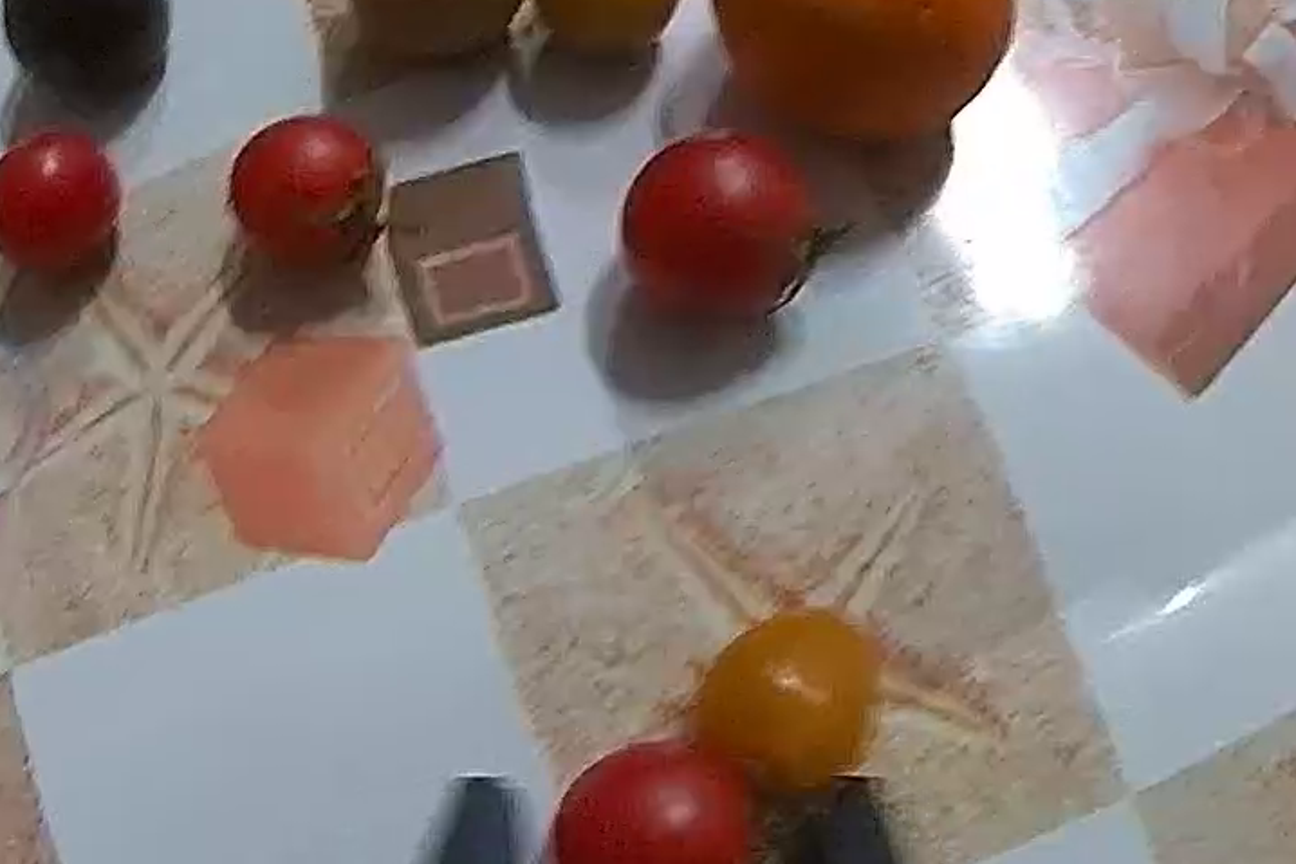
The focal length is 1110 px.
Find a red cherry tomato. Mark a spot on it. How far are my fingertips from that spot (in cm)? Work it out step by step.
Where the fingertips would meet: pixel (666, 811), depth ≈ 13.1 cm
Red cherry tomato: pixel (652, 841), depth ≈ 11.2 cm
Ahead = object depth - fingertip depth = 11.2 - 13.1 = -1.9 cm
Right of the fingertips ≈ -0.1 cm
Down from the fingertips ≈ -0.2 cm
Straight-line distance = sqrt(ahead^2 + right^2 + down^2) = sqrt((-1.9)^2 + (-0.1)^2 + (-0.2)^2) = 1.9 cm
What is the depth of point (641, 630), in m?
0.133
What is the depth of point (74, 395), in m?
0.139
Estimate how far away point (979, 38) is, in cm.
12.5
